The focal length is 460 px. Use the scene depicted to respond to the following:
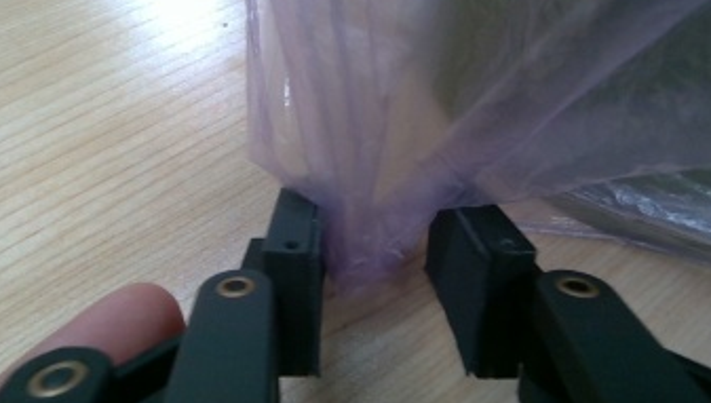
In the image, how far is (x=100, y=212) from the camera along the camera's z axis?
0.396ft

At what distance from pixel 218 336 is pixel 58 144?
4.23 inches

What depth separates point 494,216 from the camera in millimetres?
87

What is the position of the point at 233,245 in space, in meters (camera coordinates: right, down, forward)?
(-0.031, 0.011, 0.116)

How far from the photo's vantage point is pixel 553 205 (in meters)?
0.107

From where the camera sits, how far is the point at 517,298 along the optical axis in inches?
2.99

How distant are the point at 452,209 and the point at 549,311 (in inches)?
1.14

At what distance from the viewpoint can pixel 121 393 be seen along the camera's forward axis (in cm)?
6.0

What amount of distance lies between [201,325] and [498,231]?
5.1cm

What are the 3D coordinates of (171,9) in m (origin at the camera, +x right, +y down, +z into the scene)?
(-0.067, -0.070, 0.163)

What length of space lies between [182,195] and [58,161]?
41mm

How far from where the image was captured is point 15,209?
12.1 cm

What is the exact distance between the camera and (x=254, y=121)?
13.2 centimetres

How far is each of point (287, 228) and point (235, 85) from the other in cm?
8.2

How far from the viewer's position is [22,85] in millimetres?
144

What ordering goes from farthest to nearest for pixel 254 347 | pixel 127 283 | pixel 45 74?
pixel 45 74 → pixel 127 283 → pixel 254 347

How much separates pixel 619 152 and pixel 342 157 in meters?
0.057

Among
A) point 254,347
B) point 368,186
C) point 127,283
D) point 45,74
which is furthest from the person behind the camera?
point 45,74

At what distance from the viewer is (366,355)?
10.6cm

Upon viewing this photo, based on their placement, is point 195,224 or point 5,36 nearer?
point 195,224

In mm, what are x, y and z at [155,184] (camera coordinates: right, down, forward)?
(-56, -5, 125)

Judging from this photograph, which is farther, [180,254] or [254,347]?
[180,254]

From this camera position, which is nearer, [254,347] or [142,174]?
[254,347]
